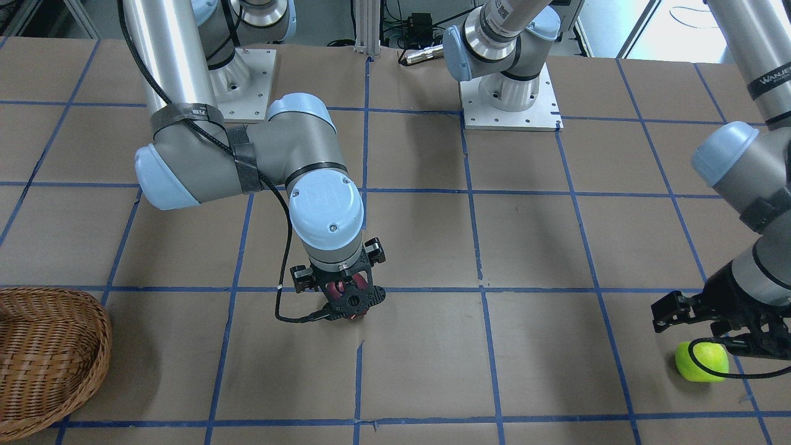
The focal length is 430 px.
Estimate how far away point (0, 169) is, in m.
0.946
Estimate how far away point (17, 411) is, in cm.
69.6
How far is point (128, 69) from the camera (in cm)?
112.5
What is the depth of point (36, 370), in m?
0.732
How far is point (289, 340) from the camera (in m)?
0.799
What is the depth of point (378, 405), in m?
0.747
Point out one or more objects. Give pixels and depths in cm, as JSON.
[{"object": "black power adapter box", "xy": [417, 29], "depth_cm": 223.9}, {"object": "aluminium frame post", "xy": [367, 34], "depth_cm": 114.5}]
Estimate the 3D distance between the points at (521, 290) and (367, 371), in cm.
34.3
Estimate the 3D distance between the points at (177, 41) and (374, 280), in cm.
53.2
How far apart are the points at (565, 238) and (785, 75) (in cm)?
47.6
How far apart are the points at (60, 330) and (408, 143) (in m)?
0.786
